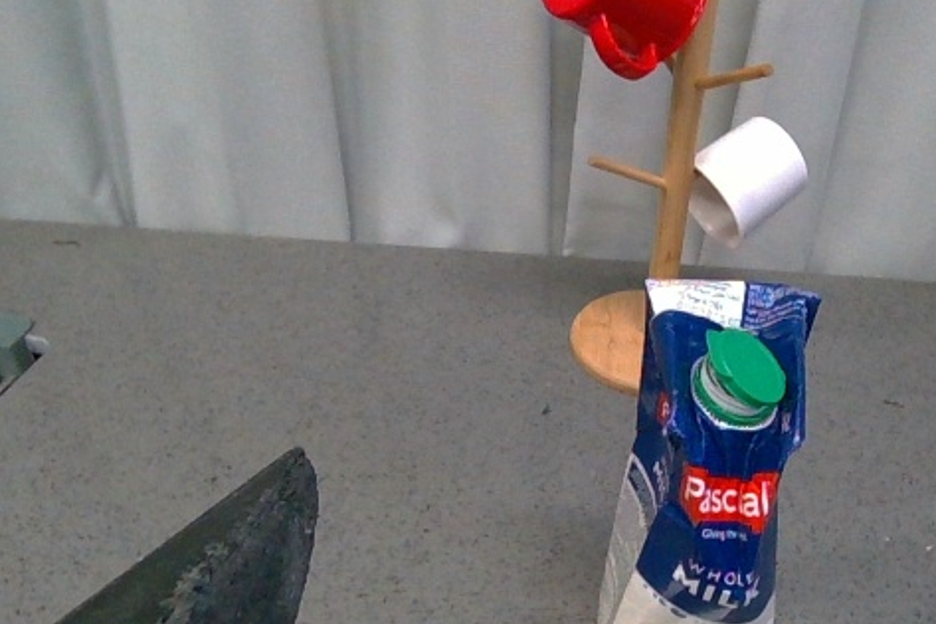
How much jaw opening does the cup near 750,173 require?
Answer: I'd put it at 8.6 cm.
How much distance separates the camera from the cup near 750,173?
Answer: The camera is 52.5 cm from the cup near 750,173.
